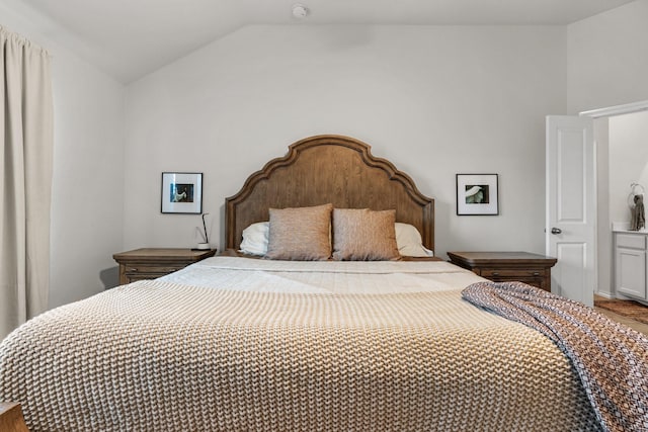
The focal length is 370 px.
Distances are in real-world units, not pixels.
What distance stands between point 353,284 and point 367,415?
0.84m

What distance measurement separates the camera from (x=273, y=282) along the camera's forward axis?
176 centimetres

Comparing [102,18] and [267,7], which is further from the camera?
[267,7]

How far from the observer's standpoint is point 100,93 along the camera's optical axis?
9.82ft

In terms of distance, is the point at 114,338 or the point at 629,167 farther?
the point at 629,167

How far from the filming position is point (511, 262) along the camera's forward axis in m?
2.73

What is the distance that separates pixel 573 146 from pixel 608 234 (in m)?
2.01

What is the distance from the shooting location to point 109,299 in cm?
133

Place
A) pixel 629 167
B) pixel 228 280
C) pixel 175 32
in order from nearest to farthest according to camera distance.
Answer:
pixel 228 280 → pixel 175 32 → pixel 629 167

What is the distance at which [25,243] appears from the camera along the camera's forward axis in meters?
2.19

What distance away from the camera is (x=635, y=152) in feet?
14.2

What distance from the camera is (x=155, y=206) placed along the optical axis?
3311 mm

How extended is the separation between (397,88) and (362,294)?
2.33 metres

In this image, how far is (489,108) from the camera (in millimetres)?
3279

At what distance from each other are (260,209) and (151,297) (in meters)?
1.80

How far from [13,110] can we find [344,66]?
2401 mm

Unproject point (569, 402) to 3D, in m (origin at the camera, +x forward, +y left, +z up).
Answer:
(0.93, -0.62, -0.47)

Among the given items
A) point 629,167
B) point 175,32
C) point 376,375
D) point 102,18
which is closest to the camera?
point 376,375

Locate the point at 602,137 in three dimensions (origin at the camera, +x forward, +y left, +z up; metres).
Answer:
(4.49, -3.41, 0.97)

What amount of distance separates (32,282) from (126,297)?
1.32 metres

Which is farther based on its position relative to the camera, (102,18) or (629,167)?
(629,167)

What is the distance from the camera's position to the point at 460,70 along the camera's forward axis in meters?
3.29

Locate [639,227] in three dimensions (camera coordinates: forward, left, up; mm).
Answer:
(4168, -3580, -126)
